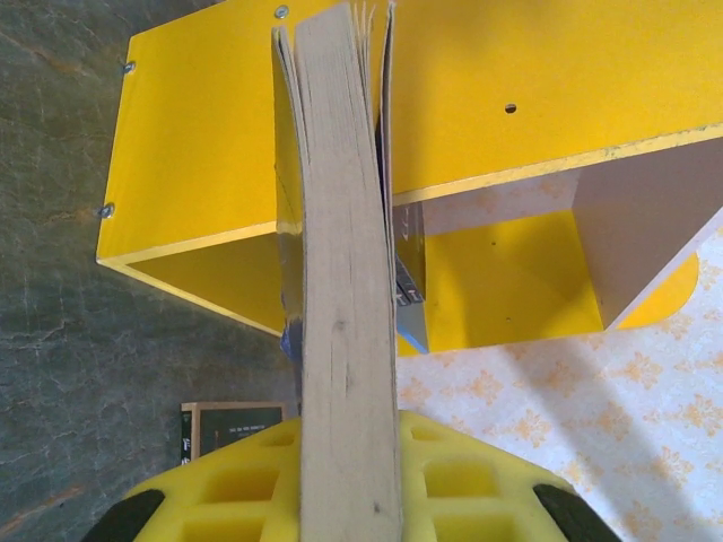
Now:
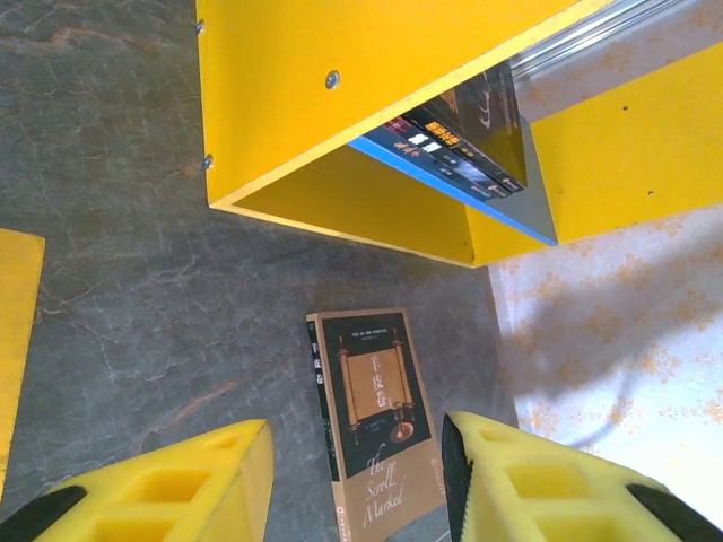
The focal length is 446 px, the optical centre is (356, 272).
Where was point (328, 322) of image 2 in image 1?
[206, 413]
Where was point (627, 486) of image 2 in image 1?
on the gripper
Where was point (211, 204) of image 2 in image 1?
[100, 260]
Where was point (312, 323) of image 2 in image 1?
[188, 413]
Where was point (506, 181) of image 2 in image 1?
[411, 292]
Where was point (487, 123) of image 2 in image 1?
[406, 237]
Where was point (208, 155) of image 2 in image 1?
[109, 203]
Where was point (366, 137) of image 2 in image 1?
hidden
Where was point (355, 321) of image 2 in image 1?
[234, 414]
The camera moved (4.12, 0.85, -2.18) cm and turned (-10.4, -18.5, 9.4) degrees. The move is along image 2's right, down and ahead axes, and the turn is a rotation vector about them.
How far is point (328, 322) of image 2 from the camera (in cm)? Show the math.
Match in image 1: (206, 413)
Lens distortion: small
Without the rotation = (206, 413) rotated by (10.4, 18.5, -9.4) degrees = (374, 333)
Shift in x = 374 − 328 = 46 px
Pixels from centre = 374 − 356 = 18 px
Depth = (focal length × move right − pixels from centre × move ahead) ÷ shift = (446 × 4.12 − 18 × (-2.18)) ÷ 46 = (1837.52 − (-39.24)) ÷ 46 = 1876.76 ÷ 46 = 40.8 cm
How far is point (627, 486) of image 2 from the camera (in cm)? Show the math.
Match in image 1: it moves with the camera, so can't triangulate
Estimated depth ≈ 6.2 cm
